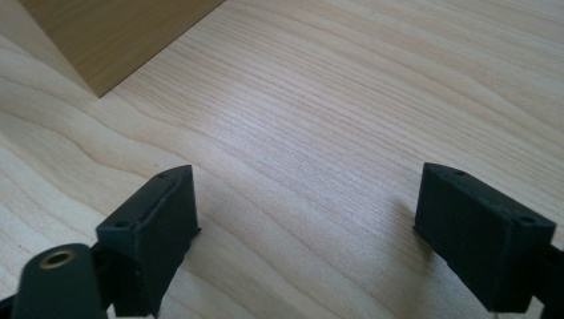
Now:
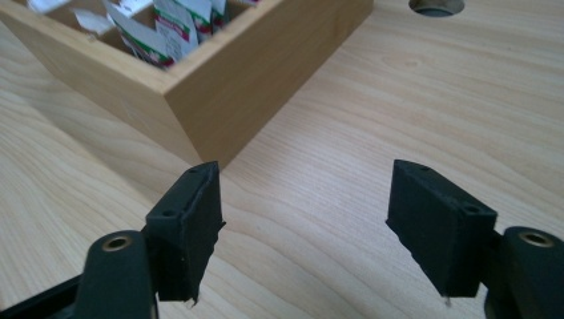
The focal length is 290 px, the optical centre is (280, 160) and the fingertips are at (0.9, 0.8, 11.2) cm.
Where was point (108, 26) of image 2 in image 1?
out of view
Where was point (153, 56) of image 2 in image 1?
out of view
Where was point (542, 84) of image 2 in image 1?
[539, 2]
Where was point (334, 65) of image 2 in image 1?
out of view
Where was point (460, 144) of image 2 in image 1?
[441, 66]
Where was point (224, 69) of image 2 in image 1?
out of view
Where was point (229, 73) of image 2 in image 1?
out of view
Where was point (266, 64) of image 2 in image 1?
out of view
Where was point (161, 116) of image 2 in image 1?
out of view
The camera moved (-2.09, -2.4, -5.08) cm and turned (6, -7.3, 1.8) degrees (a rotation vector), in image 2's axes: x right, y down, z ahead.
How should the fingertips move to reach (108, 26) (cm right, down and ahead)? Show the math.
Match in image 1: out of view, so can't triangulate
Depth by eye ≈ 17.5 cm
Right of the camera ≈ -10.5 cm
Down from the camera ≈ -8.2 cm
Offset = (right, down, depth) - fingertips = (-10.5, -8.2, 17.5) - (0.9, 0.8, 11.2) = (-11.4, -9.0, 6.3) cm
Between the fingers? no
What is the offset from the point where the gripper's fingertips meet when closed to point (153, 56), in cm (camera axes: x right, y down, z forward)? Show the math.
Match in image 1: out of view, so can't triangulate
Depth by eye ≈ 14.3 cm
Right of the camera = (x - centre x) × depth / focal length = (153 - 280) × 14.3 / 290 = -6.3 cm
Down from the camera = (y - centre y) × depth / focal length = (56 - 160) × 14.3 / 290 = -5.1 cm
Offset = (right, down, depth) - fingertips = (-6.3, -5.1, 14.3) - (0.9, 0.8, 11.2) = (-7.2, -5.9, 3.1) cm
Between the fingers? no
